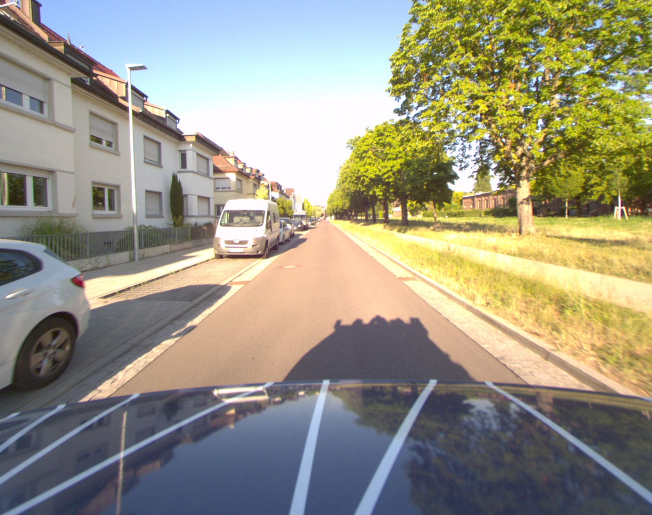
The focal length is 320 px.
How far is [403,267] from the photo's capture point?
424 inches

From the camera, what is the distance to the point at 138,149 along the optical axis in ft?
54.5

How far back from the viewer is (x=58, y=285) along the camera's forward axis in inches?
137

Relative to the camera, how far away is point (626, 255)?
9283 mm

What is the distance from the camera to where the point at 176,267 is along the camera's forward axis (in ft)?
35.9

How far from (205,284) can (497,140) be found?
11659mm

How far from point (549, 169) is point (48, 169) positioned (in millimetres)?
20131

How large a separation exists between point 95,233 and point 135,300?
30.1ft

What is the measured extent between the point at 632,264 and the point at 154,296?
468 inches

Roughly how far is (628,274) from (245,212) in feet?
38.9

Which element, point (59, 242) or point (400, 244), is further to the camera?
point (400, 244)

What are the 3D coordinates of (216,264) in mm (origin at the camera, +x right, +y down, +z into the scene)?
(-4122, 235, 11984)

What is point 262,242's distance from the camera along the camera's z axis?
39.9ft

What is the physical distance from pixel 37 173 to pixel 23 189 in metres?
1.69

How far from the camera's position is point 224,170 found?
3445 cm

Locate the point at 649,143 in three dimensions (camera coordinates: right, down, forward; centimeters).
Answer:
(902, -318, 849)

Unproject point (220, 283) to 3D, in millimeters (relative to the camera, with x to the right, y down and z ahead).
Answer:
(-2910, 670, 8834)

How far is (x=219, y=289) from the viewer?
7.99 m

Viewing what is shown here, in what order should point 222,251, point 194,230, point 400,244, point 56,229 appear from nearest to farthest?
1. point 56,229
2. point 222,251
3. point 400,244
4. point 194,230

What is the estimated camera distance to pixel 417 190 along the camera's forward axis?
882 inches

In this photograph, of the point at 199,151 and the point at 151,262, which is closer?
the point at 151,262

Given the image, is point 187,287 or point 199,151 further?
point 199,151

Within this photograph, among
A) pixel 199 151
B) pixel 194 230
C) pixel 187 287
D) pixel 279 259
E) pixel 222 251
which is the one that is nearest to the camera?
pixel 187 287
